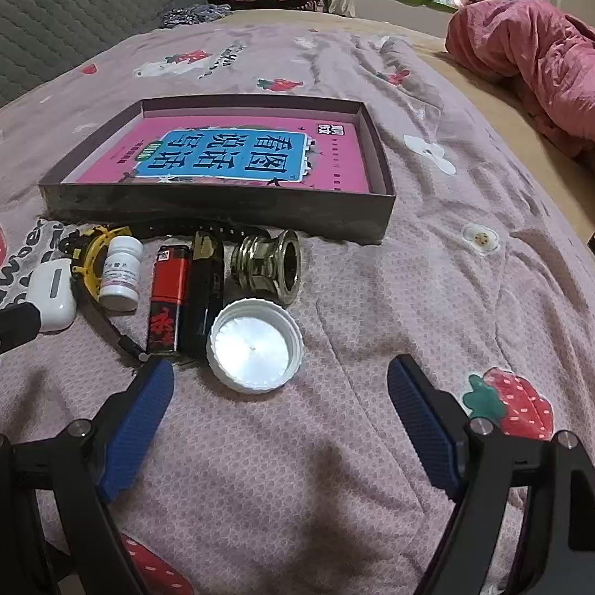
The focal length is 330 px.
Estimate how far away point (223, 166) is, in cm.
29.3
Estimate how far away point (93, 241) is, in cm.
19.4
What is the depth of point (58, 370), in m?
0.160
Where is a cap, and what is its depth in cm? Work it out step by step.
Position in the image: (255, 344)
Opposite edges: (213, 324), (297, 371)
Apparent span = √((297 - 213)² + (371 - 324)²) = 96 px
Real span ≈ 5.0 cm
Depth = focal length · real span / apparent span = 330 · 5.0 / 96 = 17.2 cm
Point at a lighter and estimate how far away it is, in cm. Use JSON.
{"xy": [168, 304], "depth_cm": 19.3}
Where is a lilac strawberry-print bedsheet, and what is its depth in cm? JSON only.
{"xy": [394, 282], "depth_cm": 19.8}
